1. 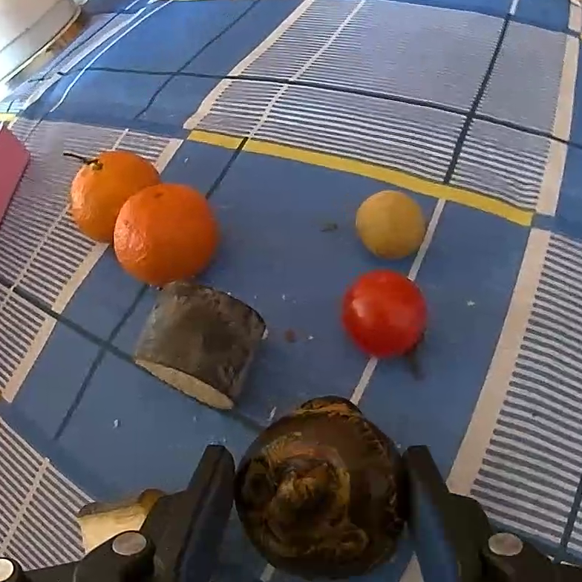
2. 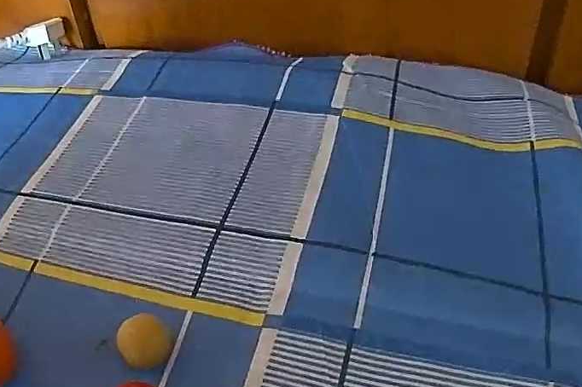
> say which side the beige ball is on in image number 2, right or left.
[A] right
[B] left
[B]
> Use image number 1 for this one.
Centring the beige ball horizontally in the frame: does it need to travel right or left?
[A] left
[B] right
[A]
